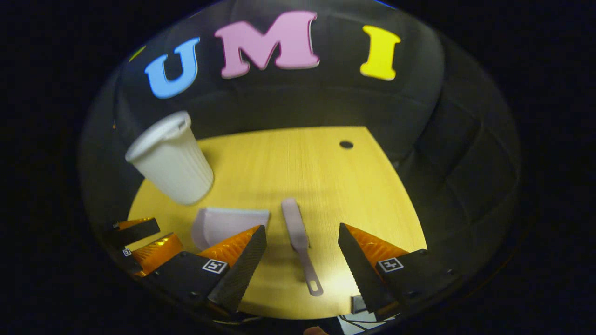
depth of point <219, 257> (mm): 77
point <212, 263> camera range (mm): 62
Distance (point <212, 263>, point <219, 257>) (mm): 16
